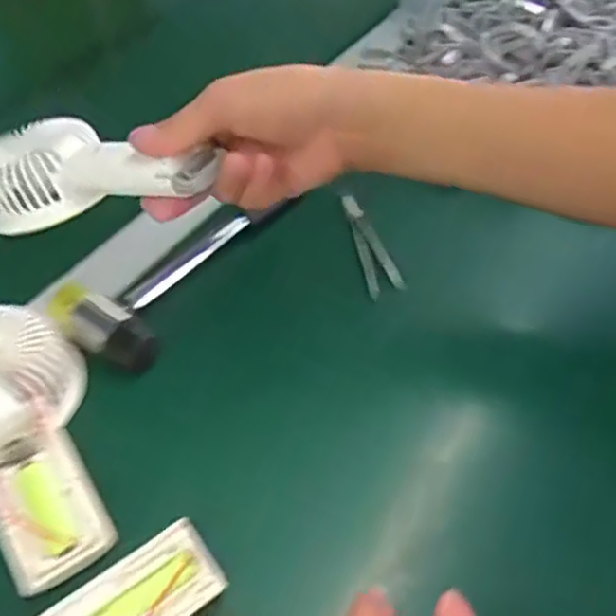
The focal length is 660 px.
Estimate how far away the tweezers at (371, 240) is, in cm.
48.4
